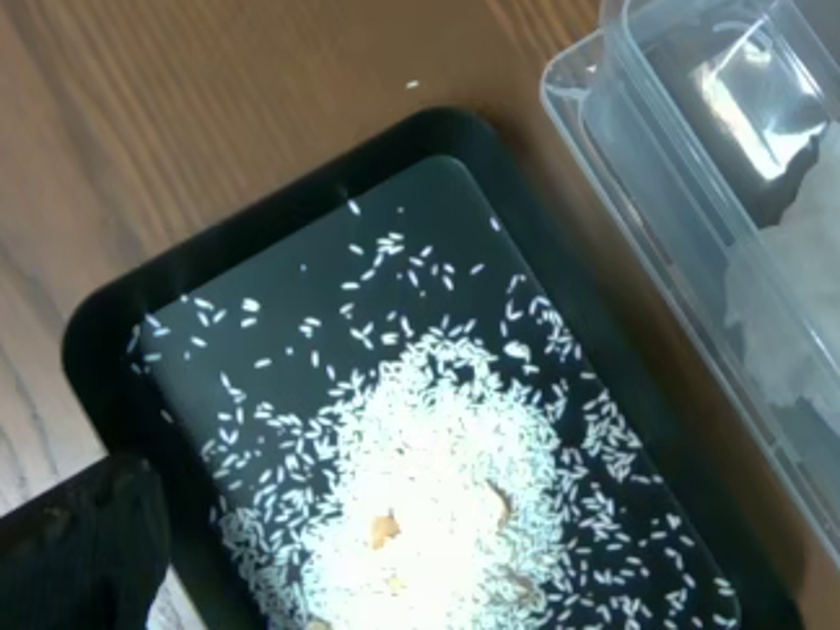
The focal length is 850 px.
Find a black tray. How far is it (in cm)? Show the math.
Pixel: (211, 276)
Edges: (203, 614), (639, 368)
Span in pixels = sqrt((639 - 203)**2 + (614 - 368)**2) = 501 px
Real span ~ 19.9 cm
Depth = focal length * real span / span in pixels = 850 * 19.9 / 501 = 33.8 cm
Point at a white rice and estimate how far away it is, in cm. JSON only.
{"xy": [439, 483], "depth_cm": 34.9}
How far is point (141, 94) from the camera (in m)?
0.370
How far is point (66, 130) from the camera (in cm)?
36.1
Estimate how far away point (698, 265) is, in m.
0.382
